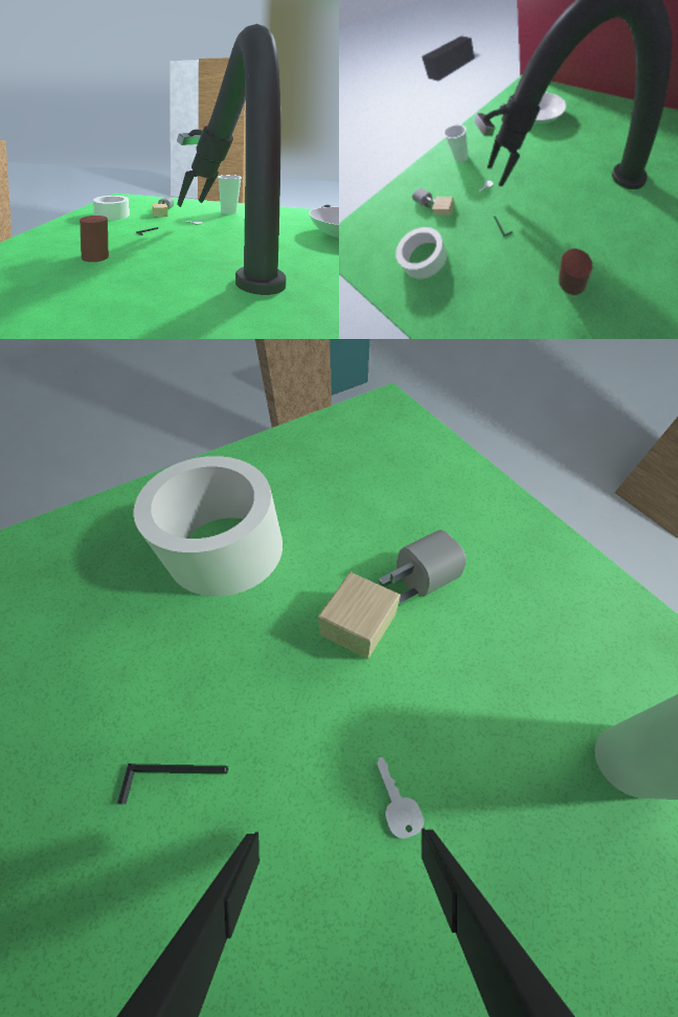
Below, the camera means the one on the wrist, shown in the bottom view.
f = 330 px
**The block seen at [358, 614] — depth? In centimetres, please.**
~22.6cm

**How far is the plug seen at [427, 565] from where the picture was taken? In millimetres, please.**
~234mm

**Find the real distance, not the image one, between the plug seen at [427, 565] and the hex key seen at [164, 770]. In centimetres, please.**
~22.5cm

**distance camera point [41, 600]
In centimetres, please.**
~27.0cm

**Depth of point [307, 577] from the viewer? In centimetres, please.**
~27.4cm

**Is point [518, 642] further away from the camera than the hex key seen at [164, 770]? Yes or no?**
yes

